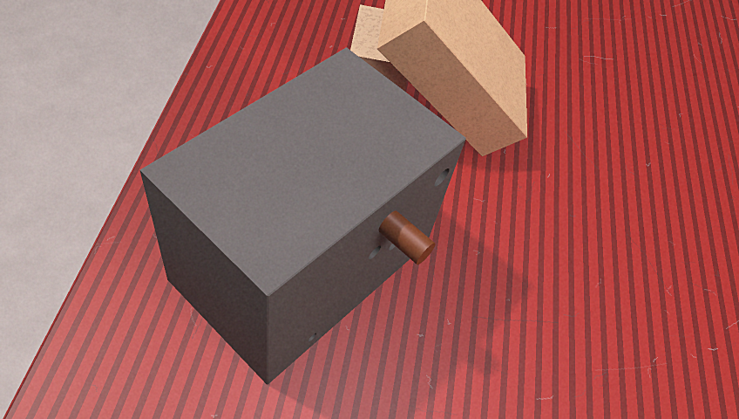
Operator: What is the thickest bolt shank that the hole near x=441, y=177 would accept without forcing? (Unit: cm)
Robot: 1.0
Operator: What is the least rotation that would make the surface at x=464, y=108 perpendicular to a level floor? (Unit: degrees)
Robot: 0
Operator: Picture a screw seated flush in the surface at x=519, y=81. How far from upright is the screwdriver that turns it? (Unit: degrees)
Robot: 42
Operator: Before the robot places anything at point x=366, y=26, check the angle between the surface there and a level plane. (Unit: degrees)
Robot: 0
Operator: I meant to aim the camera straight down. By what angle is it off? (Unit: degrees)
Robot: 36
